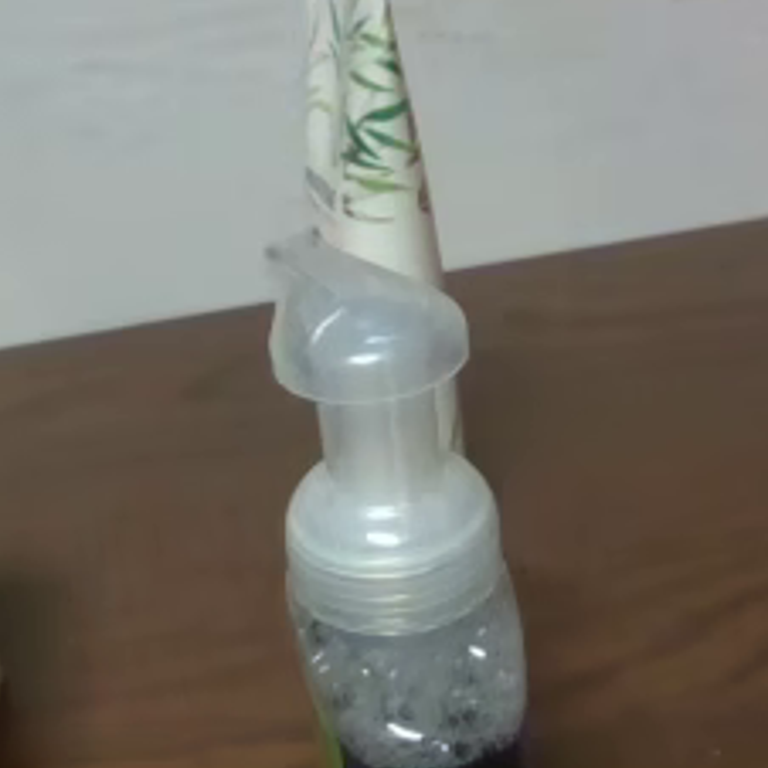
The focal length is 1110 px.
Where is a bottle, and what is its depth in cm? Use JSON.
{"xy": [395, 559], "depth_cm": 19.3}
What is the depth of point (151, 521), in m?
0.451
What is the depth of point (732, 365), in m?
0.493
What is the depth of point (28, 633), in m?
0.399
